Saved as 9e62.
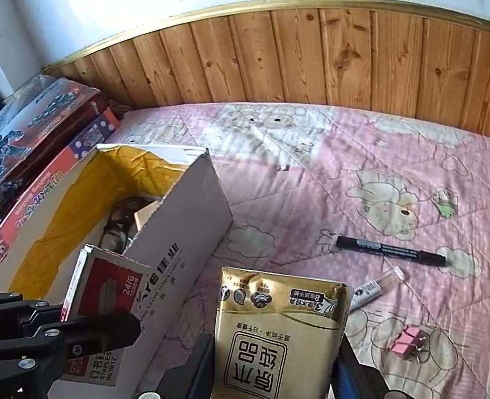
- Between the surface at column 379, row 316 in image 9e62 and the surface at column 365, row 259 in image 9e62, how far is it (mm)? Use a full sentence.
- The vector from the surface at column 365, row 259 in image 9e62 to the surface at column 379, row 316 in image 9e62 has a length of 73mm.
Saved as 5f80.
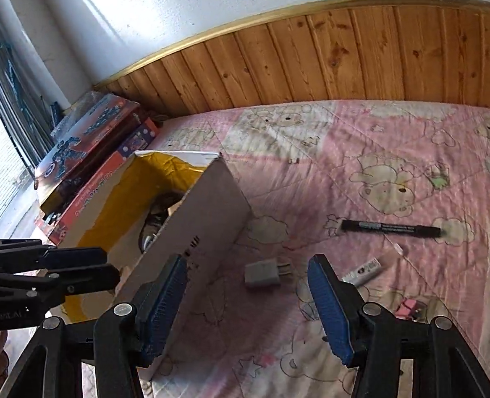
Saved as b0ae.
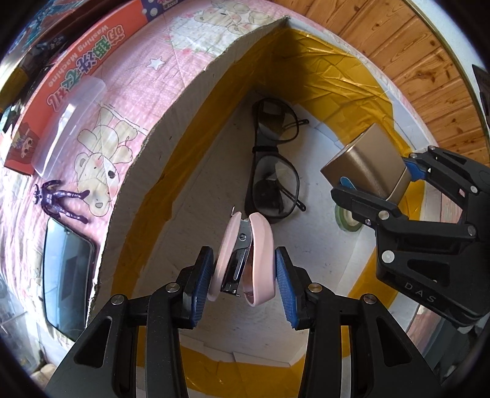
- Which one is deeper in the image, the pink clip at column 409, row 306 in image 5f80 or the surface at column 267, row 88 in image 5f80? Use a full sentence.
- Depth comparison of the surface at column 267, row 88 in image 5f80 and the pink clip at column 409, row 306 in image 5f80: the farther is the surface at column 267, row 88 in image 5f80.
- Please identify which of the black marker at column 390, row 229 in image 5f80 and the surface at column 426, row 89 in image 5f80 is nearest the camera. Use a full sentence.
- From the camera's viewpoint, the closer of the black marker at column 390, row 229 in image 5f80 and the surface at column 426, row 89 in image 5f80 is the black marker at column 390, row 229 in image 5f80.
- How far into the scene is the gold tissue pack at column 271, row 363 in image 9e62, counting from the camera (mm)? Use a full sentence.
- Seen from the camera, the gold tissue pack at column 271, row 363 in image 9e62 lies at a depth of 94mm.
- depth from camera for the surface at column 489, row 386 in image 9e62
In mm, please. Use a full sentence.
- Relative to the camera, the surface at column 489, row 386 in image 9e62 sits at a depth of 185mm.
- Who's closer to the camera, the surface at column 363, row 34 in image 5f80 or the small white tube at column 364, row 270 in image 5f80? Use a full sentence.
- Comparing the surface at column 363, row 34 in image 5f80 with the small white tube at column 364, row 270 in image 5f80, the nearer to the camera is the small white tube at column 364, row 270 in image 5f80.
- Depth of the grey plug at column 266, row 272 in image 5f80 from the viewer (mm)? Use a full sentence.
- From the lens, the grey plug at column 266, row 272 in image 5f80 is about 302mm away.
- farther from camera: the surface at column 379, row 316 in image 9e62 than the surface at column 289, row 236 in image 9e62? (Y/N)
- N.
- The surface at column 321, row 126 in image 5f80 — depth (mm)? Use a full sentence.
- The z-distance from the camera to the surface at column 321, row 126 in image 5f80 is 487mm.
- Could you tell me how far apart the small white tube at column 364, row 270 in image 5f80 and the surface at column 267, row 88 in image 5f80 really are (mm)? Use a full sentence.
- A straight line from the small white tube at column 364, row 270 in image 5f80 to the surface at column 267, row 88 in image 5f80 would be 500mm long.
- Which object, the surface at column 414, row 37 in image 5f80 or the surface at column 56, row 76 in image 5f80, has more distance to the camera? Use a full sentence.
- Looking at the surface at column 414, row 37 in image 5f80 and the surface at column 56, row 76 in image 5f80, the one further back is the surface at column 56, row 76 in image 5f80.
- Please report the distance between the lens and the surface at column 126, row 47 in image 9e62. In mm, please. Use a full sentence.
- The photo places the surface at column 126, row 47 in image 9e62 at a depth of 682mm.
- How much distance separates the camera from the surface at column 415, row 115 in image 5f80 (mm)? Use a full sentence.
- Along the camera's viewing axis, the surface at column 415, row 115 in image 5f80 is 408mm out.
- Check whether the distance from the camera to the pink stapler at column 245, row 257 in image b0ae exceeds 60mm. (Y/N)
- Y.
